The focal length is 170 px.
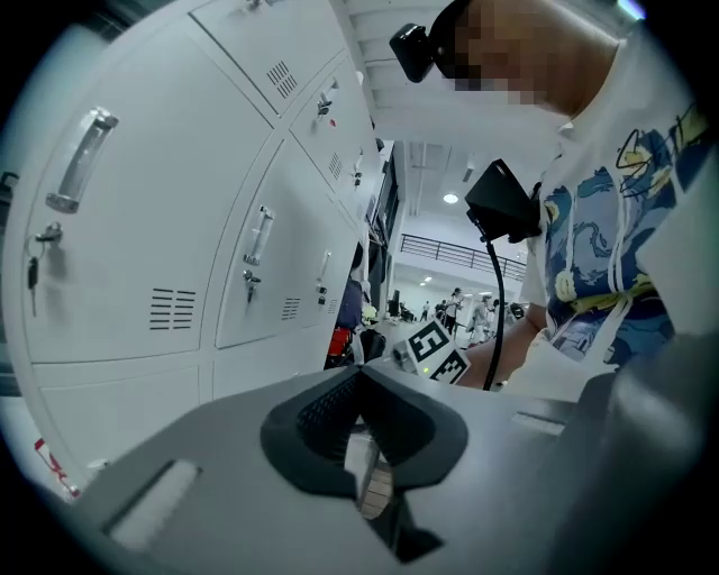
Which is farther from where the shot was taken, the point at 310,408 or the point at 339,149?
the point at 339,149

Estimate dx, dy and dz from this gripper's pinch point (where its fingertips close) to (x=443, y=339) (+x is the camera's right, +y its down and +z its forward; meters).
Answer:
(0.105, 0.021, 0.103)

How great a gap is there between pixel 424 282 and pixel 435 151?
10.880ft

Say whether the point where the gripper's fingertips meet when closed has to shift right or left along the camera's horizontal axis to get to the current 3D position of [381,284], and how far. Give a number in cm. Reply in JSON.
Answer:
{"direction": "right", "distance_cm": 19.2}

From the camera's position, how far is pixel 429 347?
8.62 inches

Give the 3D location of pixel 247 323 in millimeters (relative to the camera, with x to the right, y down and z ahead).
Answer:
(-232, 79, 307)

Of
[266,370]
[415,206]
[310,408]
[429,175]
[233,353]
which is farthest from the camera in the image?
[415,206]

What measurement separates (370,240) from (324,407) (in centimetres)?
152.3

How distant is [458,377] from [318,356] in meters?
0.612

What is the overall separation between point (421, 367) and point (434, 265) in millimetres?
4515

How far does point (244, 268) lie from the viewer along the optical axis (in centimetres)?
27.3

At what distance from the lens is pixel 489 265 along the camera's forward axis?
153.11 inches

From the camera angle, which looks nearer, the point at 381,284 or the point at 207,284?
the point at 207,284

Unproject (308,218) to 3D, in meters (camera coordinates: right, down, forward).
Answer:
(-0.135, -0.174, 0.410)

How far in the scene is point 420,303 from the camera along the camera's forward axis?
440.2 centimetres

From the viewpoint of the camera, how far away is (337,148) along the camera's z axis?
426 millimetres

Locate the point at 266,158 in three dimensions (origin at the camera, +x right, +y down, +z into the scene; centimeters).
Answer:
(-16.9, -22.9, 24.1)

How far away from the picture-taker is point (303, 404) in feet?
0.201

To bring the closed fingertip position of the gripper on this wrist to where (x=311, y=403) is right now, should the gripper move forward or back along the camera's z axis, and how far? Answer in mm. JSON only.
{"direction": "back", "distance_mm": 47}

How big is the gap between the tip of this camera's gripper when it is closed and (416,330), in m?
0.173

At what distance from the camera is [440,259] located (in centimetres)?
421.8

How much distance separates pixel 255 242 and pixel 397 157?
167.15 inches

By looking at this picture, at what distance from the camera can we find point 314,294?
1.766 feet

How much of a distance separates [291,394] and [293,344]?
18.64 inches

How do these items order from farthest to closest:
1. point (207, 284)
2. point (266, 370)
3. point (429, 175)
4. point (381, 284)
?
point (429, 175) > point (381, 284) > point (266, 370) > point (207, 284)

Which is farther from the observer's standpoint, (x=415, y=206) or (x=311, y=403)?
(x=415, y=206)

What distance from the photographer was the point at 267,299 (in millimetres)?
350
